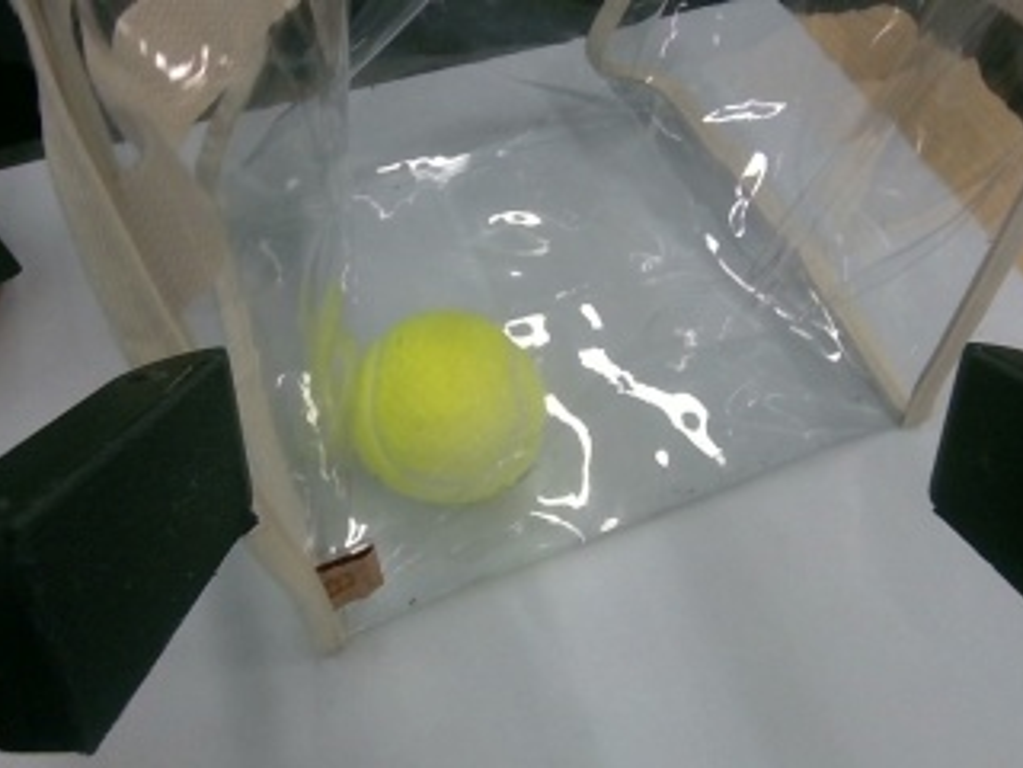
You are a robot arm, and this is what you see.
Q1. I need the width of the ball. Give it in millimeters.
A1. Close to 65 millimeters.

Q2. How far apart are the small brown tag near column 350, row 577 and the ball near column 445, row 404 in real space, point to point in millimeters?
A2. They're about 58 millimeters apart.

